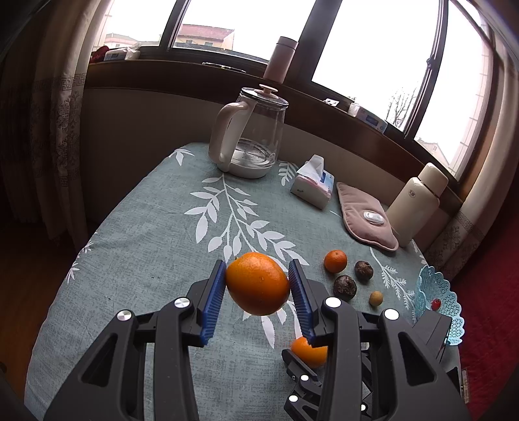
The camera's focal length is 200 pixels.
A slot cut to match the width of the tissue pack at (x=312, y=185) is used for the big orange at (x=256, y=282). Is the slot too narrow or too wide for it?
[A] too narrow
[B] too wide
[B]
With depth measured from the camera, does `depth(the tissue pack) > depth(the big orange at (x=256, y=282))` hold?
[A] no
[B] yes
[B]
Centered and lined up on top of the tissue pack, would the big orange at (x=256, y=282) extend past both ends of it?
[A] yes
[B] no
[B]
